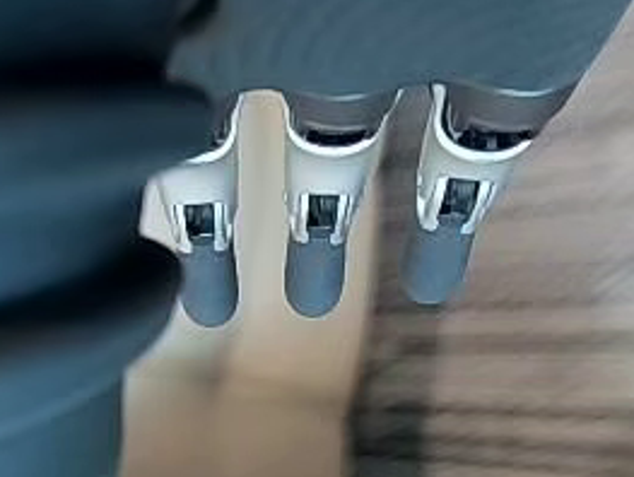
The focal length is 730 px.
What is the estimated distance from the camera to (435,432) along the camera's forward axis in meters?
0.535

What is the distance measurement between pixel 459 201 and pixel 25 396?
11.0cm

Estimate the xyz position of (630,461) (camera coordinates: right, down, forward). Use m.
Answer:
(0.201, 0.143, 0.465)

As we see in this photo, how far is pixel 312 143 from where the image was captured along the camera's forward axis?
14.9 centimetres

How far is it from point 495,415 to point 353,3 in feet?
1.572

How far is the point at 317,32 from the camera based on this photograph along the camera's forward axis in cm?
8.3

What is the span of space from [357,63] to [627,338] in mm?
456

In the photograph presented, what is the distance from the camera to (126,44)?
2.32 inches

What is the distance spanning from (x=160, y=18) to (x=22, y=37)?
0.012 metres

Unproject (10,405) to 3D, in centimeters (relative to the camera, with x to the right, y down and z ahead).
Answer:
(-2.4, 1.3, 5.5)

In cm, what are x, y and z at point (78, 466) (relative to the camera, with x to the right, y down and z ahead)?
(-2.2, 2.1, 6.3)

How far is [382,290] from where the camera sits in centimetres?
59.4

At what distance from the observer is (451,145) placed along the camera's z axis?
136mm

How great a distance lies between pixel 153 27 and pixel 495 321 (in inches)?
19.93

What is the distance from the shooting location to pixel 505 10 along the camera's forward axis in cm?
8.6

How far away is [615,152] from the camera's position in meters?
0.537

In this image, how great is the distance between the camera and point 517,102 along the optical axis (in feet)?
0.379
